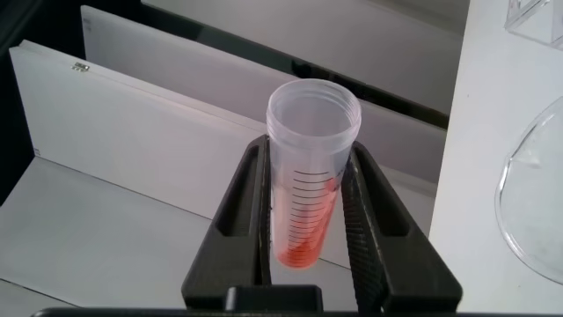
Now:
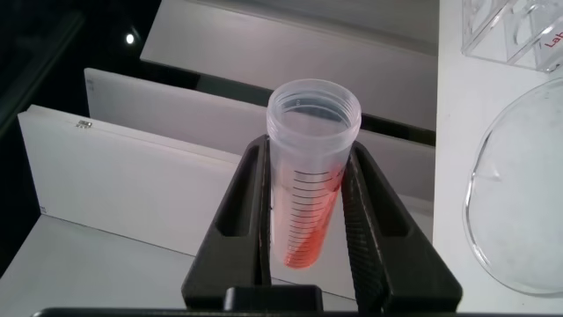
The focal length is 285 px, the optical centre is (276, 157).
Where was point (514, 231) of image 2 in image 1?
[555, 221]
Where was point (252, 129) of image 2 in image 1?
[256, 91]
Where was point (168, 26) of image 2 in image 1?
out of view
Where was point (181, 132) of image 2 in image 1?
[182, 85]
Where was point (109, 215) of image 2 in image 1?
[104, 163]
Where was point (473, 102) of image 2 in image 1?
[497, 84]
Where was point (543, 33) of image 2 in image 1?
out of view
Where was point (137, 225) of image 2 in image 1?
[133, 176]
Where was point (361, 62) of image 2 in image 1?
[373, 30]
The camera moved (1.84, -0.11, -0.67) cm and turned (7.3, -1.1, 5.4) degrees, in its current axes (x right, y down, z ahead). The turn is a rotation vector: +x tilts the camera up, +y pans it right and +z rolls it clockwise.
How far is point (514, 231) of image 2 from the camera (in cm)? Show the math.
Same point in image 1: (555, 221)
Lens distortion: small
With the camera's turn undone = (555, 221) rotated by (-7.3, 1.1, -5.4) degrees = (582, 233)
Shift in x = 582 − 514 = 68 px
Pixels from centre = 582 − 276 = 306 px
Depth = (focal length × move right − pixels from centre × move ahead) / shift = (285 × 1.84 − 306 × (-0.67)) / 68 = (524.4 − (-205.02)) / 68 = 729.42 / 68 = 10.7 cm
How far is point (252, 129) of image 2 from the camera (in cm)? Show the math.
Same point in image 1: (256, 91)
Lens distortion: small
With the camera's turn undone = (256, 91) rotated by (-7.3, 1.1, -5.4) degrees = (258, 130)
Shift in x = 258 − 252 = 6 px, too small to triangulate
Depth by eye ≈ 110.3 cm
